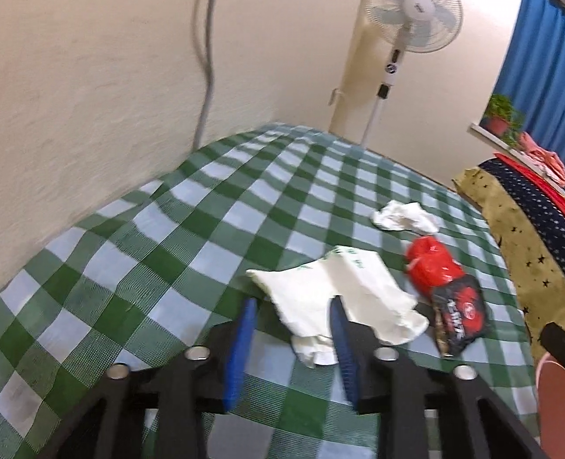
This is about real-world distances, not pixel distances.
What's the straight distance from point 480,232 over to point 237,275?
0.407m
Could you check which is nearer to the camera, the green-checked table at 126,282 or point 261,17?
The green-checked table at 126,282
Distance, point 239,144 to the green-checked table at 126,282?
0.275m
What distance separates point 292,271 from the camera?
0.214m
Depth estimate for point 242,347, please.
0.084m
Check whether the distance from the camera to point 237,275 exceeds 0.3m. (yes/no)
No
